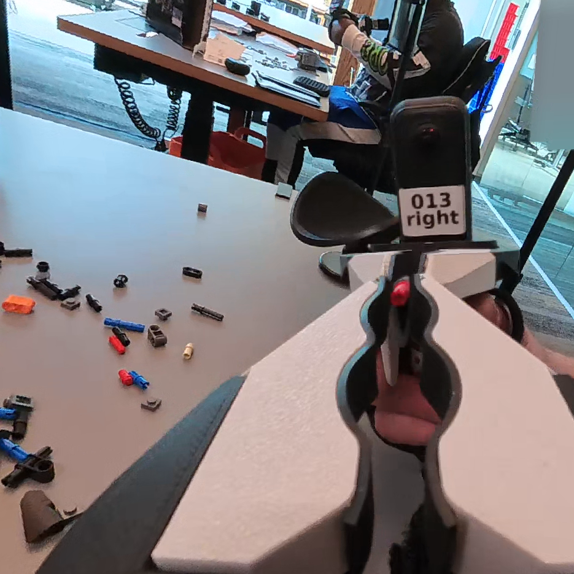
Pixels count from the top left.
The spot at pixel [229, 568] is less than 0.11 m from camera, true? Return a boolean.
True
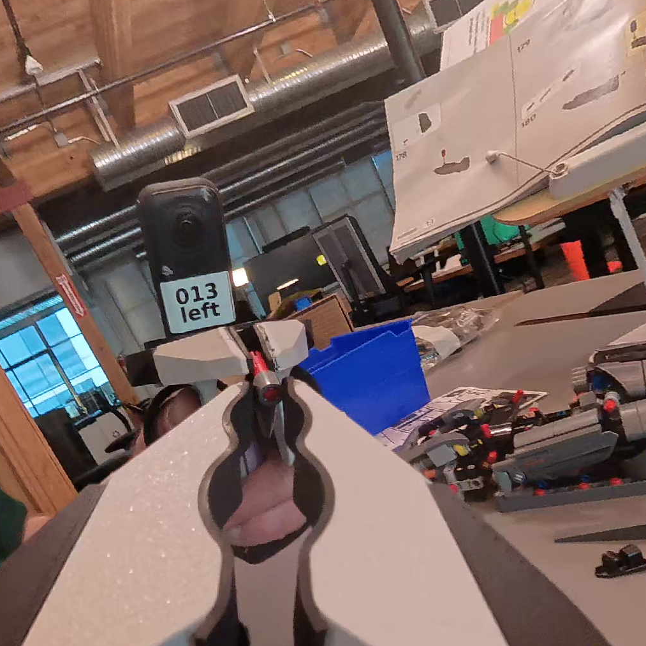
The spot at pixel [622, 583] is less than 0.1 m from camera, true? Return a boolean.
False
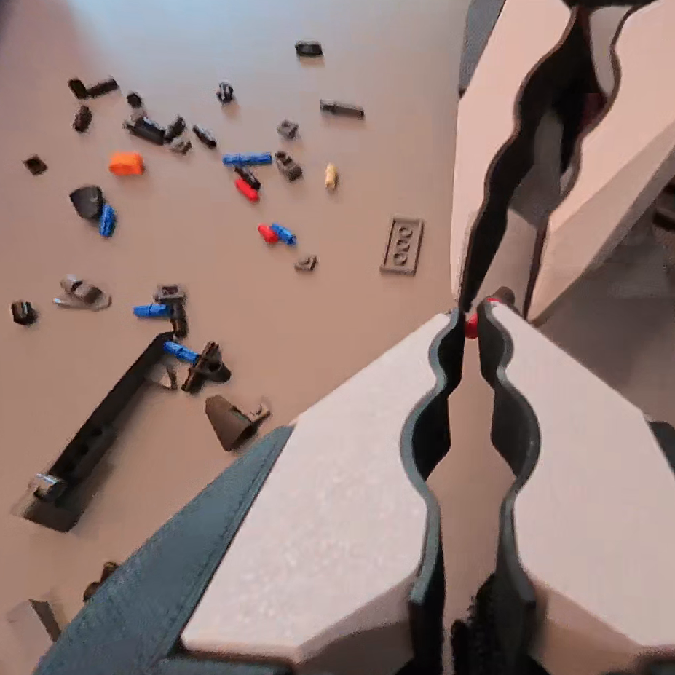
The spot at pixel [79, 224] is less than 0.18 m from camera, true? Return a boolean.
False
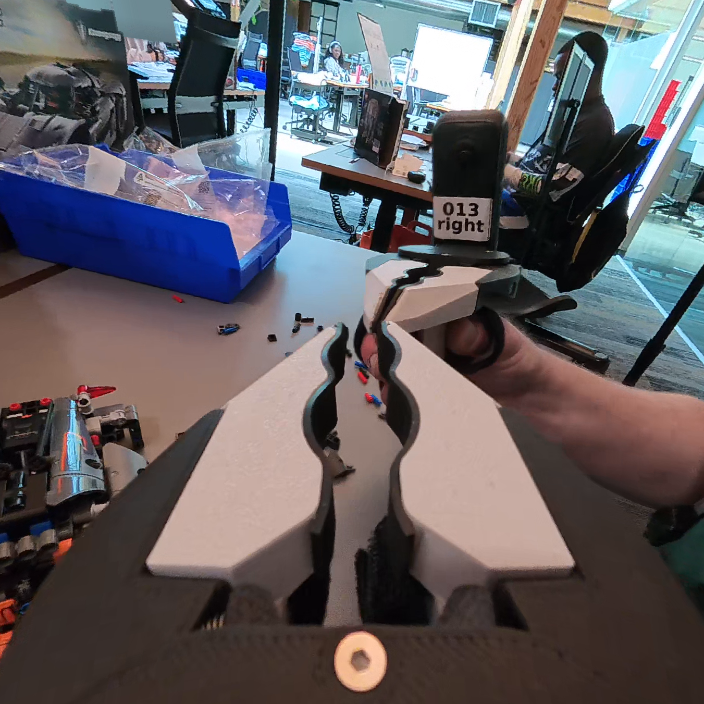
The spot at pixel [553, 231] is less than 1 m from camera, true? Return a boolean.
False
